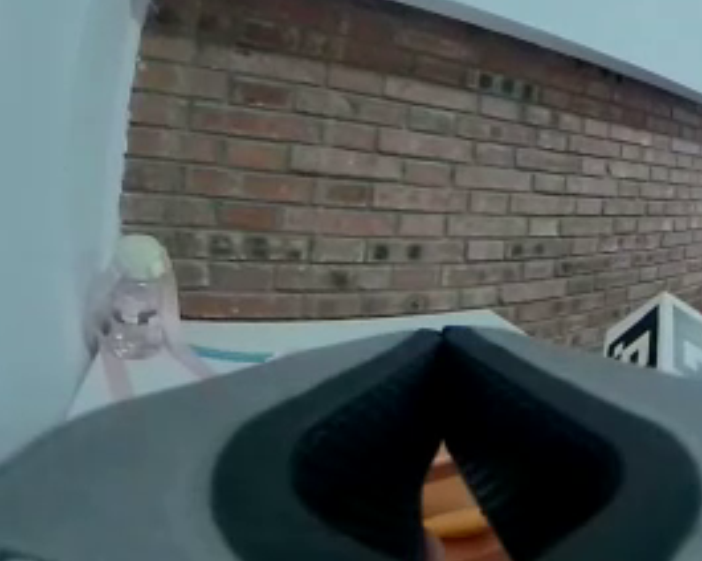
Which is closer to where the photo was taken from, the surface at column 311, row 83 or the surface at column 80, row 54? surface at column 80, row 54
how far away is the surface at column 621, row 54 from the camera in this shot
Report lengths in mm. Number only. 744
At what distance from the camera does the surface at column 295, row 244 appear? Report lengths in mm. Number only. 825
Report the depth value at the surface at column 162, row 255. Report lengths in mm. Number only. 644
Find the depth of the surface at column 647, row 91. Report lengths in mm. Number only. 973
